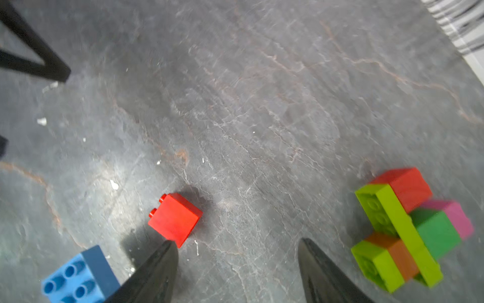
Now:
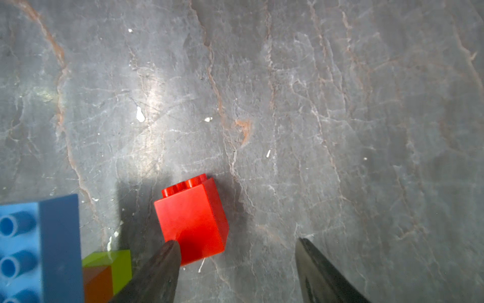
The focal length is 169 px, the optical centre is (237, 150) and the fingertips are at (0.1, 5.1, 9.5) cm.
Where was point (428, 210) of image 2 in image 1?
[297, 139]
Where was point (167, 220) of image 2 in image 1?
[161, 227]
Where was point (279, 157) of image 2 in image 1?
[210, 158]
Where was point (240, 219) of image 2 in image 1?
[206, 206]
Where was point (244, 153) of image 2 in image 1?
[189, 168]
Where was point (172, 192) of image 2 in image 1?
[154, 210]
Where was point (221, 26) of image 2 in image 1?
[141, 108]
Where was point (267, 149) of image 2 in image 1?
[200, 158]
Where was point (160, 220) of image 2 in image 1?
[157, 229]
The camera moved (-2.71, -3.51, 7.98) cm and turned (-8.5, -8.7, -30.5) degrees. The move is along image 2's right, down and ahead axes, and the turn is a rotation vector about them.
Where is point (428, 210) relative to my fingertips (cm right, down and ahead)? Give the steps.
Same point in image 1: (297, 139)
Lens distortion: small
Corrected for the turn = (297, 139) rotated by (8.5, 8.7, 30.5) degrees = (331, 155)
Shift in x = 331 - 428 = -97 px
Pixels from centre = 331 - 237 = 94 px
Depth = (focal length * move right - pixels from centre * move ahead) / shift = (169 * (-2.71) - 94 * 7.98) / (-97) = (-457.99 - 750.12) / (-97) = -1208.11 / (-97) = 12.5 cm
Right of the camera ≈ 14.2 cm
Down from the camera ≈ 4.1 cm
From the fingertips = (right, down, depth) - fingertips = (14.2, 4.1, 12.5) - (0.1, 5.1, 9.5) = (14.1, -1.0, 3.0) cm
If I closed now, would that point be between the fingertips? no
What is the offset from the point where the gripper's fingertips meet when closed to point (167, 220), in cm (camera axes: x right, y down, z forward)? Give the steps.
Same point in image 1: (161, 227)
Lens distortion: small
Corrected for the turn = (161, 227) rotated by (8.5, 8.7, 30.5) degrees = (172, 158)
Shift in y = 158 - 220 = -62 px
Pixels from centre = 158 - 150 = 8 px
Depth = (focal length * move down - pixels from centre * move ahead) / shift = (169 * (-3.51) - 8 * 7.98) / (-62) = (-593.19 - 63.84) / (-62) = -657.03 / (-62) = 10.6 cm
Right of the camera ≈ -4.4 cm
Down from the camera ≈ 4.0 cm
From the fingertips = (right, down, depth) - fingertips = (-4.4, 4.0, 10.6) - (0.1, 5.1, 9.5) = (-4.5, -1.1, 1.1) cm
If I closed now, would that point be between the fingertips? maybe
